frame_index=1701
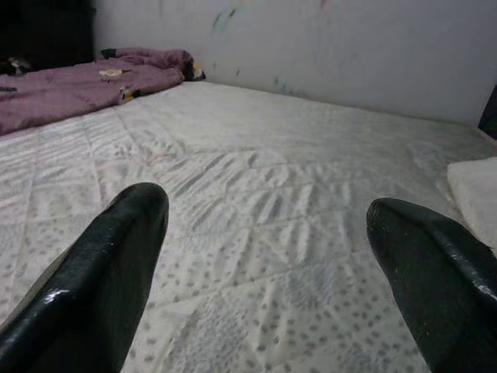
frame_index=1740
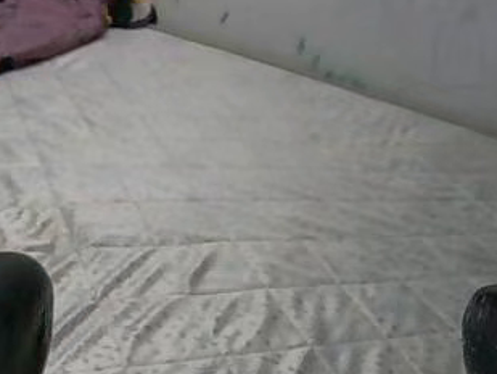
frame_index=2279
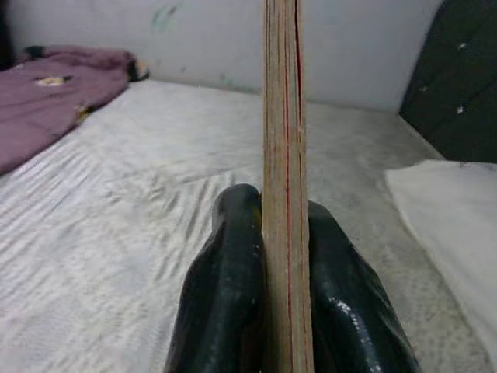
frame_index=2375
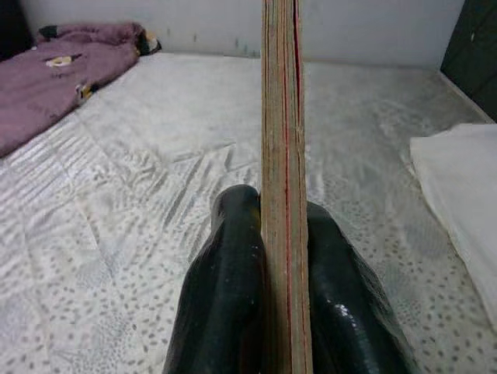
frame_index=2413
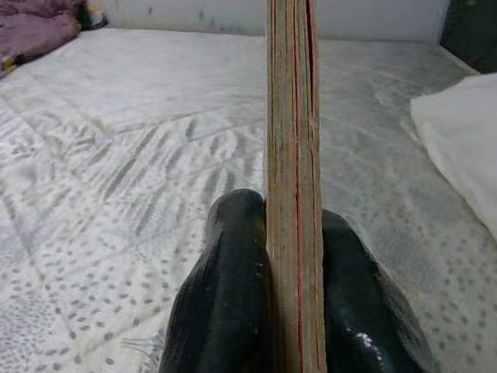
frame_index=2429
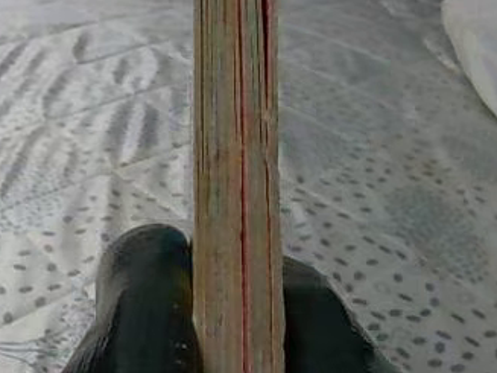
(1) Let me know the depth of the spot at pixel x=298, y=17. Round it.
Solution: Approx. 0.82 m
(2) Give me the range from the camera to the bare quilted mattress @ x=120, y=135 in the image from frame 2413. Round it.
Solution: Approx. 0.67 m
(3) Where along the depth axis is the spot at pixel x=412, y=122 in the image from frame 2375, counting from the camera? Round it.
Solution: Approx. 0.89 m
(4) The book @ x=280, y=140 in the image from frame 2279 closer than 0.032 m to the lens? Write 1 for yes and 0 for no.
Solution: 0
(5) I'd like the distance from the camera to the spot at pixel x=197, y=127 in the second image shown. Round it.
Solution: Approx. 1.07 m
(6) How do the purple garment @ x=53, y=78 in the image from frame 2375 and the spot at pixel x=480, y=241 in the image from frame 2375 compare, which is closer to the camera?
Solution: The spot at pixel x=480, y=241 in the image from frame 2375
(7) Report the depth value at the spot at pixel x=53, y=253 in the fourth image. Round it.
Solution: Approx. 0.50 m
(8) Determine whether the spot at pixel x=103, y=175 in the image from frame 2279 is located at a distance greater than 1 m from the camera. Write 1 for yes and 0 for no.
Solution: 0
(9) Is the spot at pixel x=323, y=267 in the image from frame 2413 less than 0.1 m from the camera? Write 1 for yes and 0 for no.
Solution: 1
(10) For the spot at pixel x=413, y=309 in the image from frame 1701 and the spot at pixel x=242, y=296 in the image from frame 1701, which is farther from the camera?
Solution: The spot at pixel x=242, y=296 in the image from frame 1701
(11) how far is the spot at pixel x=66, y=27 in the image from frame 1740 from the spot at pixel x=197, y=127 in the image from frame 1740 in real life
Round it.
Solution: Approx. 0.42 m
